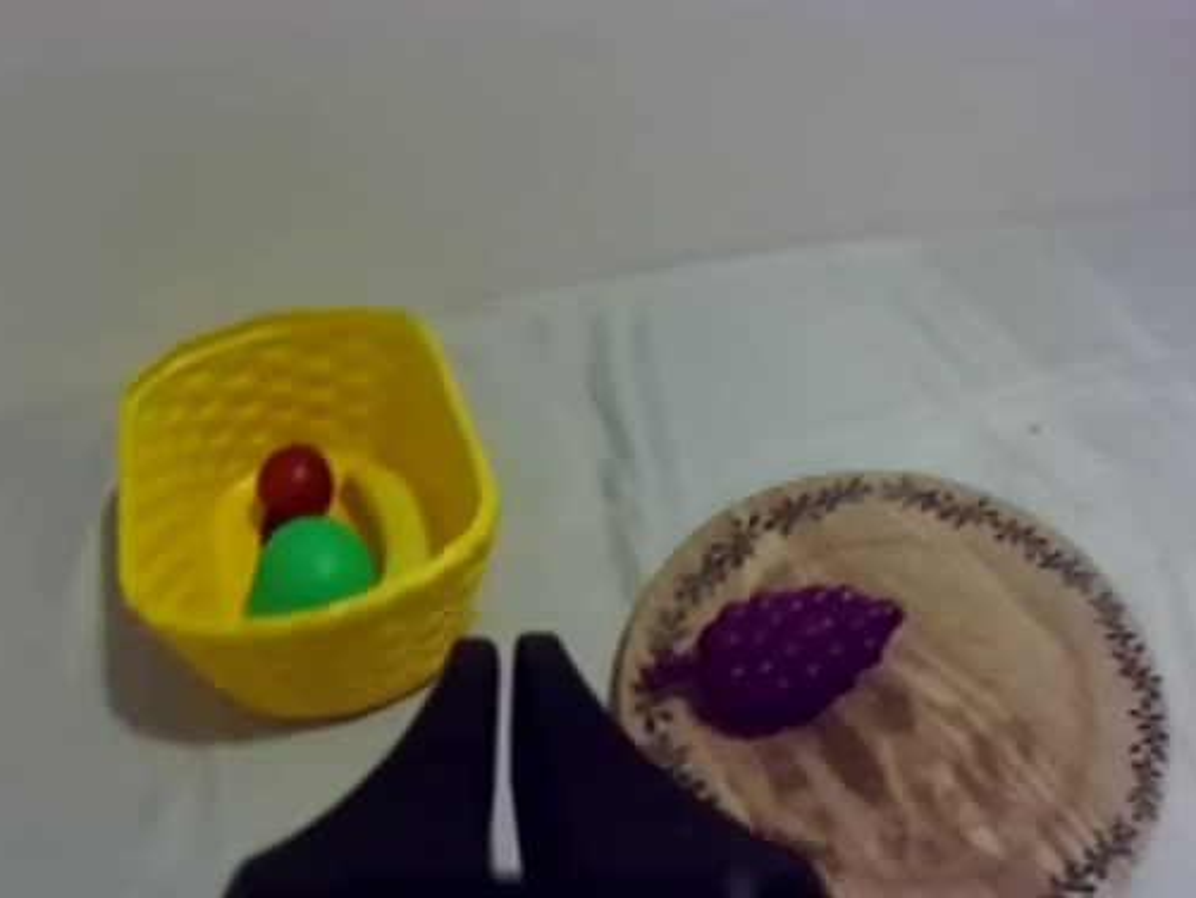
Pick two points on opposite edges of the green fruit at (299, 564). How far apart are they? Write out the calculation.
Real size ≈ 6.5 cm
Edges: (253, 580), (362, 544)
Size in the image = √((362 - 253)² + (580 - 544)²) = 115 px
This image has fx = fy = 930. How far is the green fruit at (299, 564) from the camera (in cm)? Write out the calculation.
Distance from the camera = focal length · real size / size in the image = 930 · 6.5 / 115 = 52.6 cm
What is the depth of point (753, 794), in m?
0.434
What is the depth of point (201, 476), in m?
0.580
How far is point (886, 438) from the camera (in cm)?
62.0
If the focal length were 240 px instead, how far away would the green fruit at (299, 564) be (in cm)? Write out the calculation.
Distance from the camera = focal length · real size / size in the image = 240 · 6.5 / 115 = 13.6 cm
